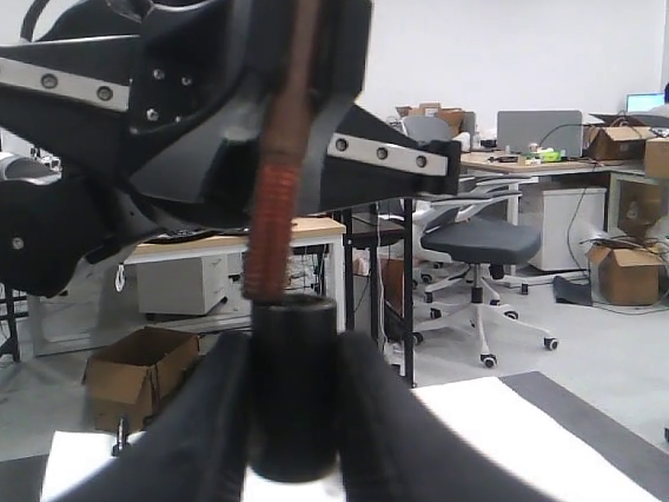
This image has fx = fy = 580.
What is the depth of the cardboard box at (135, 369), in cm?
212.3
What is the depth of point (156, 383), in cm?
197.5
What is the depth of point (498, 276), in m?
2.671
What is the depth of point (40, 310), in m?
3.055
